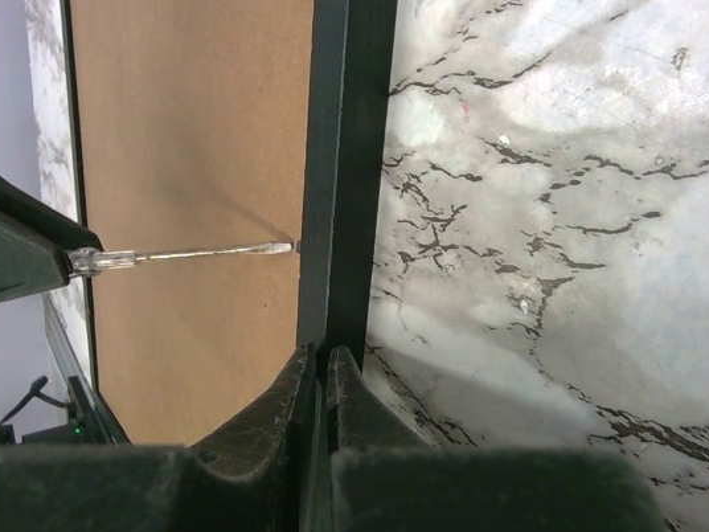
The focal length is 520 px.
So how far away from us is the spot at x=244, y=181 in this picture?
18.6 centimetres
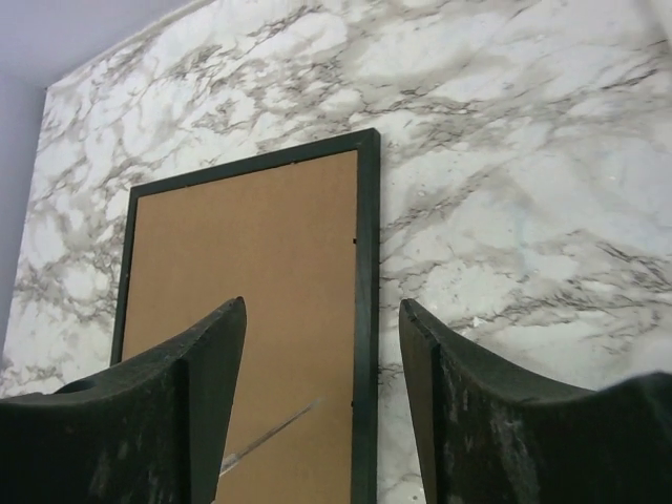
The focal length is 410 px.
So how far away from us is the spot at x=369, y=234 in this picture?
33.5 centimetres
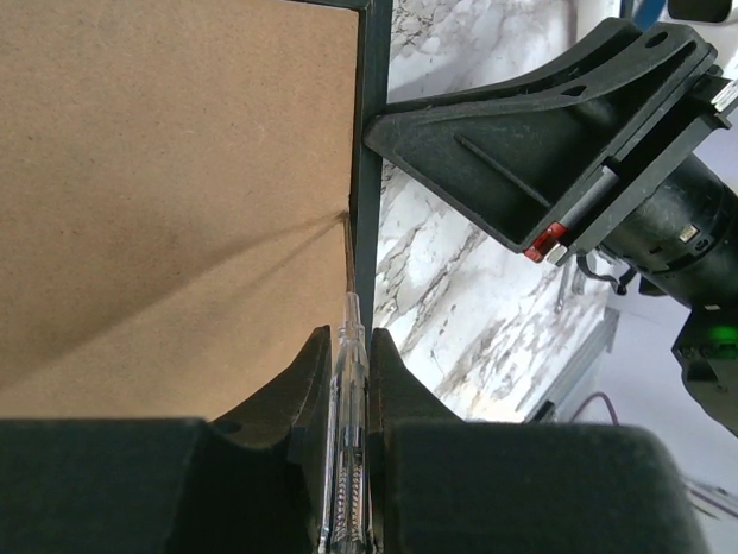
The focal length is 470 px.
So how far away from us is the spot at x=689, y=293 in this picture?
23.2 centimetres
